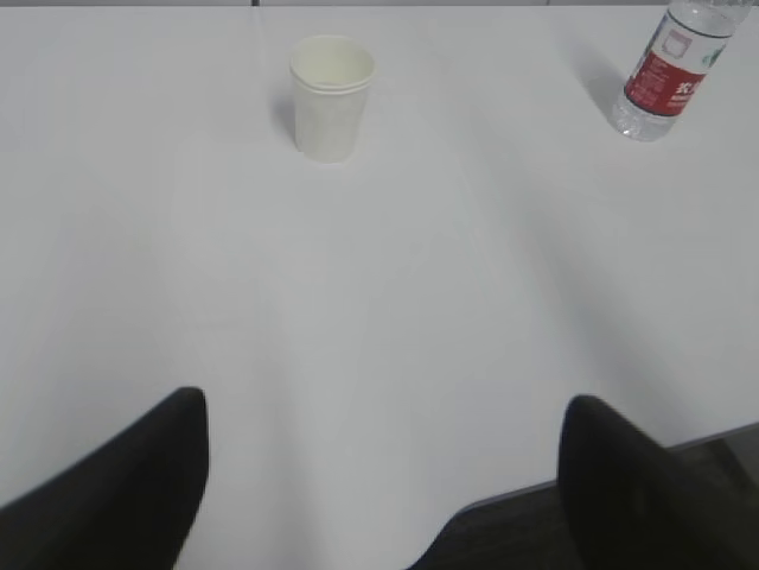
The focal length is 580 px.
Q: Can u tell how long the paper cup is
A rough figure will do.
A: about 10 cm
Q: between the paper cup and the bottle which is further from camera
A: the bottle
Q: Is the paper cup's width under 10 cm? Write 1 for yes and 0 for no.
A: 1
